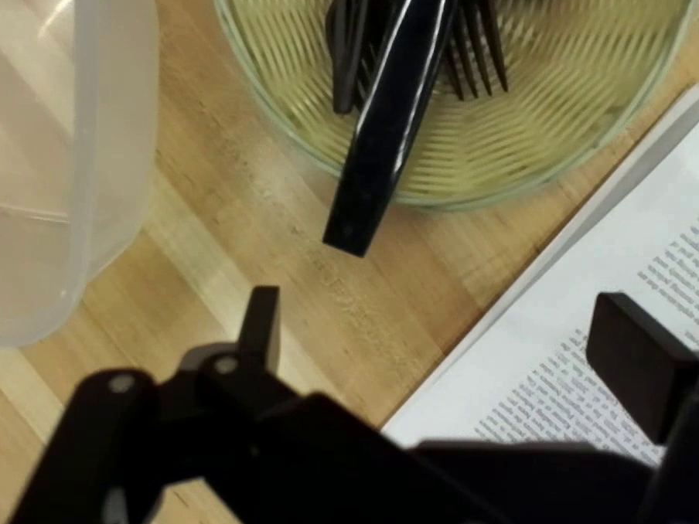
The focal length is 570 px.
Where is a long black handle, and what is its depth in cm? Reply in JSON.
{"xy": [417, 37], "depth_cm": 18.1}
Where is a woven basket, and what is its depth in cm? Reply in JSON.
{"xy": [593, 32], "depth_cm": 20.3}
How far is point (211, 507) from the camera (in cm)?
30.4
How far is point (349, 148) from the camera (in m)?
0.195
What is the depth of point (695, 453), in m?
0.085
